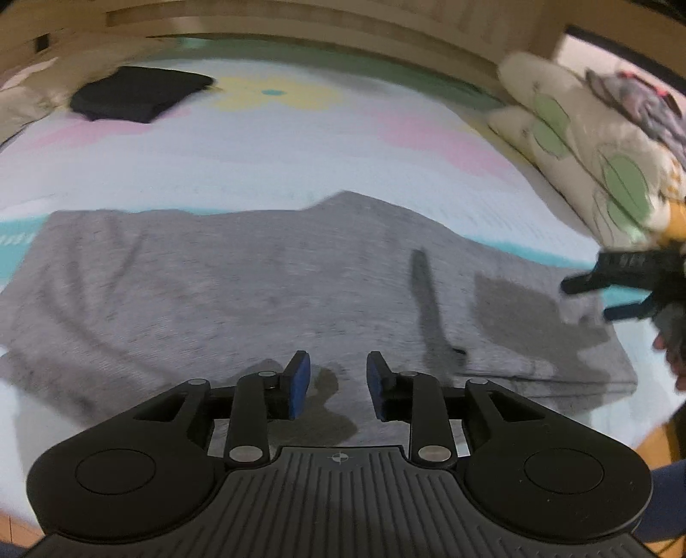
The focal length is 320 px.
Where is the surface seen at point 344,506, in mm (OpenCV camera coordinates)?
(1, 38, 48)

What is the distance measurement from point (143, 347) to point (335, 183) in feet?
0.91

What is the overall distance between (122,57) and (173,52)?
0.20m

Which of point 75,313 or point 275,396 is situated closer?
point 275,396

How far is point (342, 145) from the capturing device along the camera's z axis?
43.9 cm

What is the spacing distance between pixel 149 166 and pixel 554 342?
491mm

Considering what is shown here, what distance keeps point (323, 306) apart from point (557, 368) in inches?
8.81

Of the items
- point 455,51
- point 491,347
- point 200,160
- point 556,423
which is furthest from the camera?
point 455,51

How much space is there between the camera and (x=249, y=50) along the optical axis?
0.81m

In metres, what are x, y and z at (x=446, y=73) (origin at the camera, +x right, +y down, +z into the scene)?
(0.430, -0.870, 1.022)

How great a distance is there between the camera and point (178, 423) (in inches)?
2.71

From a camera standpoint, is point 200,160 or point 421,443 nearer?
point 421,443

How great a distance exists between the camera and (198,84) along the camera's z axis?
1.544ft

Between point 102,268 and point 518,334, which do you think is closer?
point 102,268

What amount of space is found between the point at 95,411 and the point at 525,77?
95.2cm

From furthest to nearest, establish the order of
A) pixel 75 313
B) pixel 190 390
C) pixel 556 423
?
pixel 75 313, pixel 190 390, pixel 556 423

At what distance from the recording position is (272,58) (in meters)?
0.78

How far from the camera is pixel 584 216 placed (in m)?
0.50

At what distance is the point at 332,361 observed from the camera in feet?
0.67

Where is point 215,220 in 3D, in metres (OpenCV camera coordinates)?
(-0.107, -0.059, 0.256)

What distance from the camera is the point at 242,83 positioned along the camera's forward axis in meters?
0.58

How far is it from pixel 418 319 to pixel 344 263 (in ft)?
0.25

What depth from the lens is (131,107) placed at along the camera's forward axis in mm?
380
